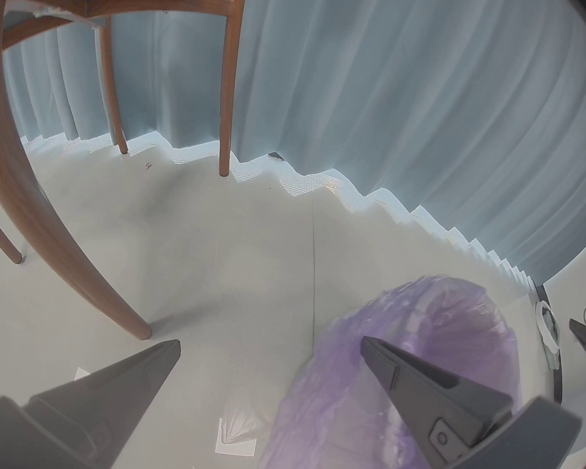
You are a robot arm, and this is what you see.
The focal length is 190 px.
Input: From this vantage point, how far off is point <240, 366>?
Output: 25 cm
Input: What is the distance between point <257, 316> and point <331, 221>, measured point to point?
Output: 32 cm
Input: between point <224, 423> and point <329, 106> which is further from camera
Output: Point <329, 106>
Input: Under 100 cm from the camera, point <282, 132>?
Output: Yes
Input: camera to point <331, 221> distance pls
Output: 52 cm
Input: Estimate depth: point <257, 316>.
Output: 31 cm
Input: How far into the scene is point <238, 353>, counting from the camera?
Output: 26 cm
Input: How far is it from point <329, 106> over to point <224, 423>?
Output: 63 cm
